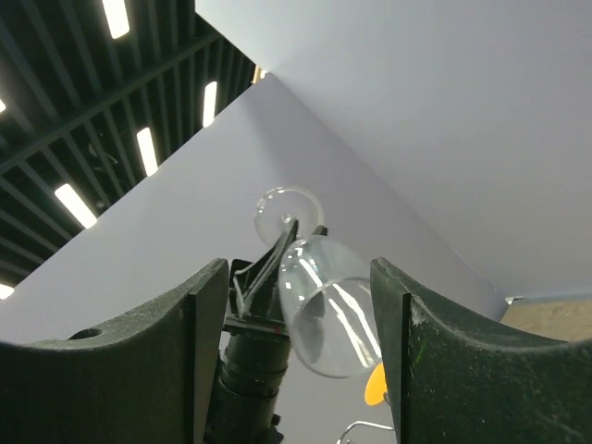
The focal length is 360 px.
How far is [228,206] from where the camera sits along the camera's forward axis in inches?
36.00

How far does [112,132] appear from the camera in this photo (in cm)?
265.1

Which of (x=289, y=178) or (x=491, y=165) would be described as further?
(x=289, y=178)

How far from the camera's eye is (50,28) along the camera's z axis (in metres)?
1.74

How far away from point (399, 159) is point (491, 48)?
0.36 meters

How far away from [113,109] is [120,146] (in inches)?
15.61

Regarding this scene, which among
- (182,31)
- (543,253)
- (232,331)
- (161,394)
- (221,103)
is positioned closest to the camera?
(161,394)

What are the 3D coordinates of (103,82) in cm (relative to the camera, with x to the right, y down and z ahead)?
(-123.5, -89.4, 222.8)

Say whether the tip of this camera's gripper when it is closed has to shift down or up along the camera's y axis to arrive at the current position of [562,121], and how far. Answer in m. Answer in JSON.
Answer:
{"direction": "up", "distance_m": 0.190}

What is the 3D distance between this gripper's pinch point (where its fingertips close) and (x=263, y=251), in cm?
76.1

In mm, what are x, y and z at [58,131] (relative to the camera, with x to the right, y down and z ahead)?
(-1460, -571, 2152)

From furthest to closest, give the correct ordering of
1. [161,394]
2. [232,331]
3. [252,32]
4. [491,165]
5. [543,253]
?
[252,32], [543,253], [491,165], [232,331], [161,394]

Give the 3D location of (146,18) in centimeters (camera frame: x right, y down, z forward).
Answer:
(-93.0, -124.8, 214.4)

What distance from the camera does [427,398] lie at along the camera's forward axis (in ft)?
0.27

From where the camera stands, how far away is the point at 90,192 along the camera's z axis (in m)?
2.96

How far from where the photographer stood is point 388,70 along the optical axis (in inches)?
29.83

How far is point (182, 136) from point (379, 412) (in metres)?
3.22

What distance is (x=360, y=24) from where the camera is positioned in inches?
28.58

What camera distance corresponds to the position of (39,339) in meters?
0.76

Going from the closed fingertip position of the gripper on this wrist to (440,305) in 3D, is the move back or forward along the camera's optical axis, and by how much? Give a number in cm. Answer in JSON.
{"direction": "back", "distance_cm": 5.6}

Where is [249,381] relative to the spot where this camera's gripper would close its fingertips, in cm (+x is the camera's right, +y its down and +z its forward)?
(-4.4, 11.6, 15.9)

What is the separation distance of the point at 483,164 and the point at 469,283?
391mm

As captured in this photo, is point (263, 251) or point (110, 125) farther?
point (110, 125)

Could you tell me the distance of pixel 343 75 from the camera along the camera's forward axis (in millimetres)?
849

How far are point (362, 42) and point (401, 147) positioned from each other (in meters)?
0.26
